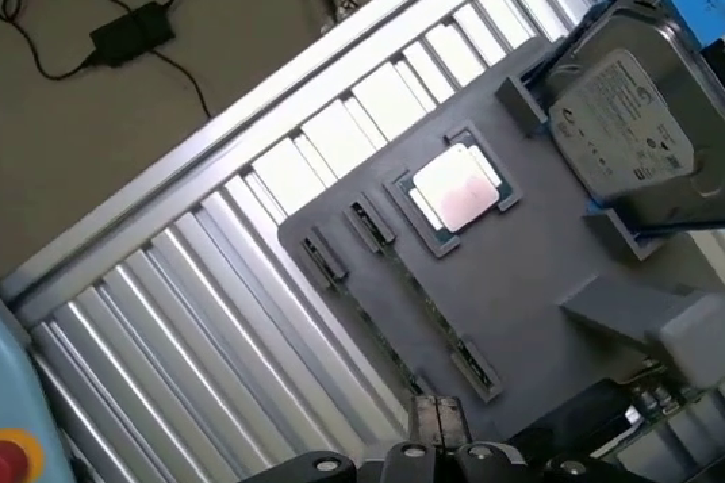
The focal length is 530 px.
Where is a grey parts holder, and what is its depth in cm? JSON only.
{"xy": [456, 315], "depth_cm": 33.1}
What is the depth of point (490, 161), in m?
0.317
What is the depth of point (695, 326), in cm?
19.3
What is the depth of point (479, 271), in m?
0.330
